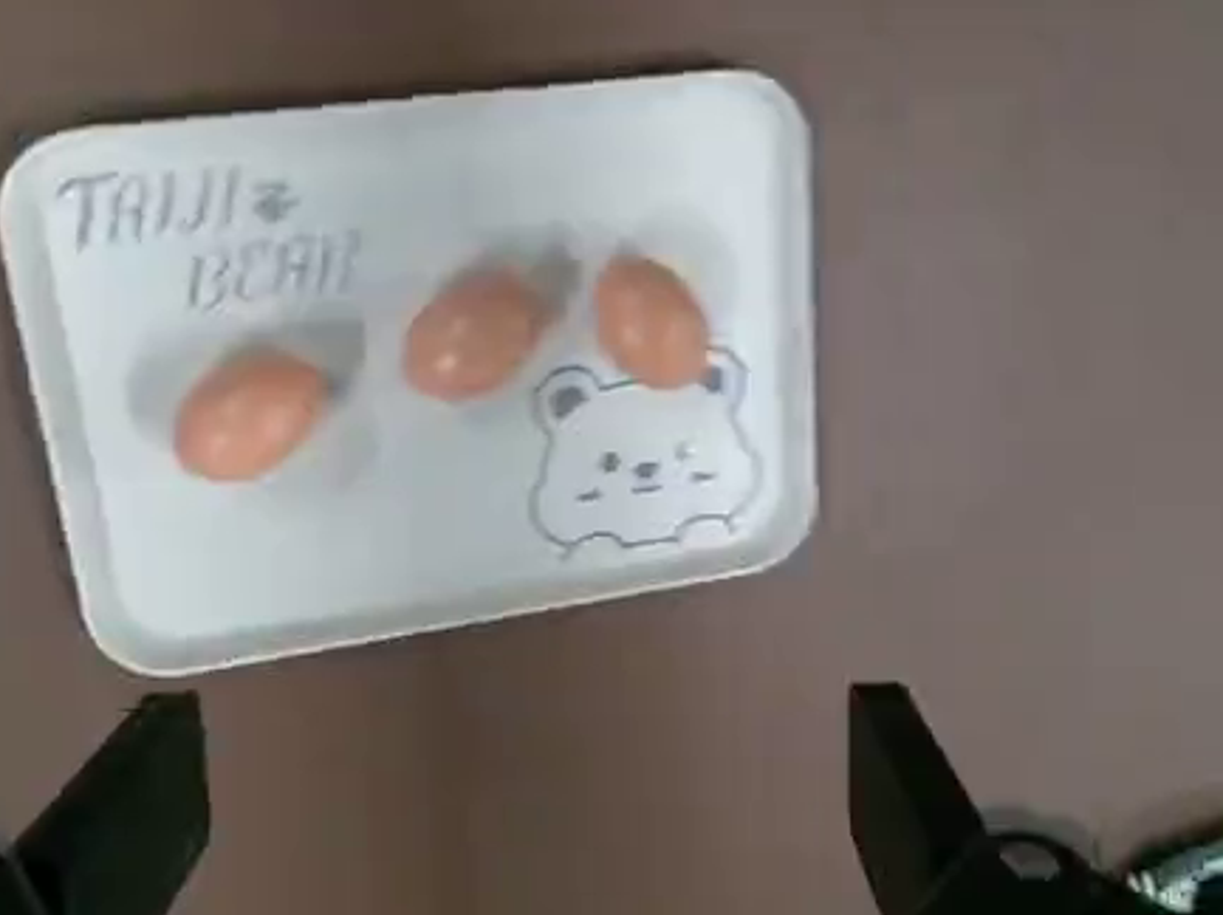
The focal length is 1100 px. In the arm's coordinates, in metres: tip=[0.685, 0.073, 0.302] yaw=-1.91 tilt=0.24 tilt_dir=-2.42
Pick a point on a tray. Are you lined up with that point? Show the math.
Tray: pixel (117, 563)
Where the gripper would land: (425, 283)
Gap right in the picture ≈ -0.127 m
Gap up in the picture ≈ -0.108 m
Picture right, in the arm's axes = (cos(yaw), sin(yaw)) = (cos(-1.91), sin(-1.91)) = (-0.333, -0.943)
Picture up, in the arm's axes = (-sin(yaw), cos(yaw)) = (0.943, -0.333)
Move = gap right × picture right + gap up × picture up = -0.127 × (-0.333, -0.943) + (-0.108) × (0.943, -0.333) = (-0.060, 0.156) m
Goal = tip + move = (0.685, 0.073) + (-0.060, 0.156) = (0.625, 0.229) m
Distance to move = √((-0.060)² + 0.156²) = 0.167 m
Lined up (within 0.02 m)? 0.167 ≥ 0.02, so no
